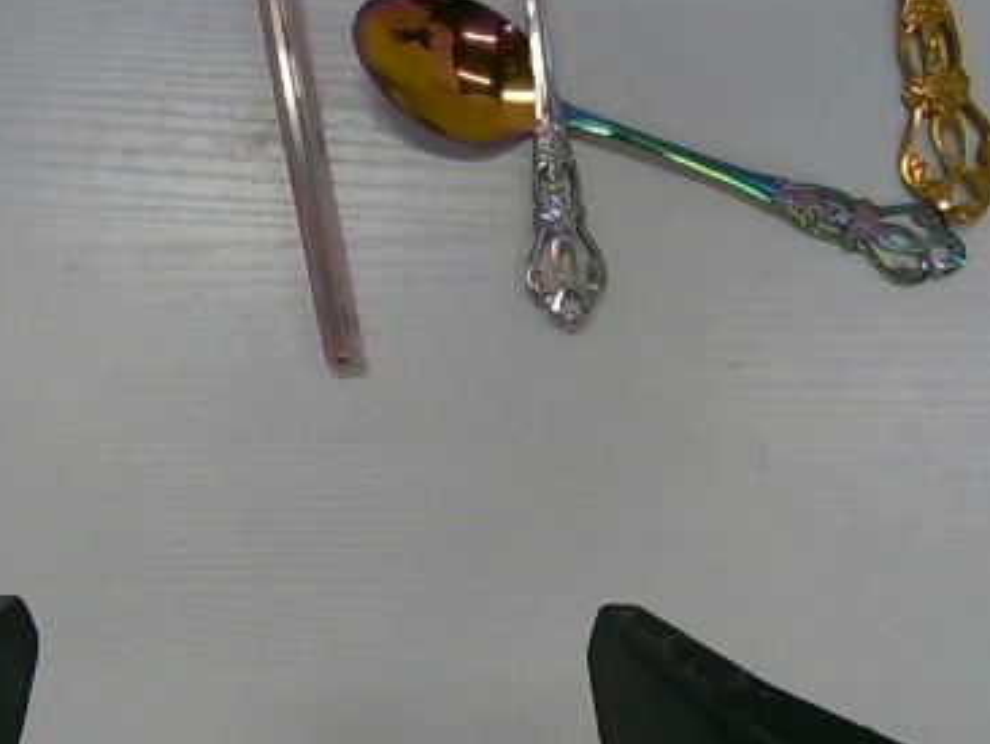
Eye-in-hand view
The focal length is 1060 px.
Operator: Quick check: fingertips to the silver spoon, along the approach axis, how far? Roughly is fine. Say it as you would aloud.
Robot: fourteen centimetres
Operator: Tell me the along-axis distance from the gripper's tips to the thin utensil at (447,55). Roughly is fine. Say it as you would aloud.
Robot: sixteen centimetres
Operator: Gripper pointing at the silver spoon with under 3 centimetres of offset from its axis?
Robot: no
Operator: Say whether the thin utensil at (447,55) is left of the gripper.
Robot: no
